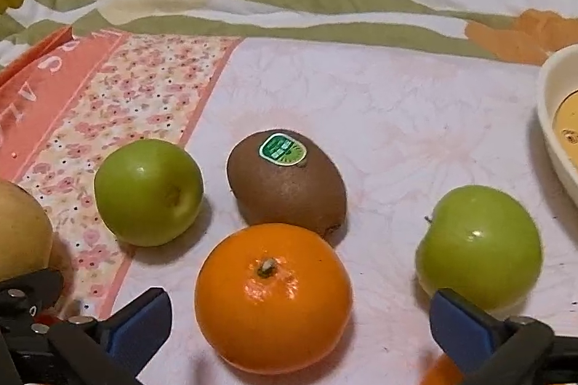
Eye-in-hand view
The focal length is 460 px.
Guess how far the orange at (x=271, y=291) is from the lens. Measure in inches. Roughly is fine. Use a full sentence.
The range from the camera to the orange at (x=271, y=291) is 6 inches.

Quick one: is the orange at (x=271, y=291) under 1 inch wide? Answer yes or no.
No

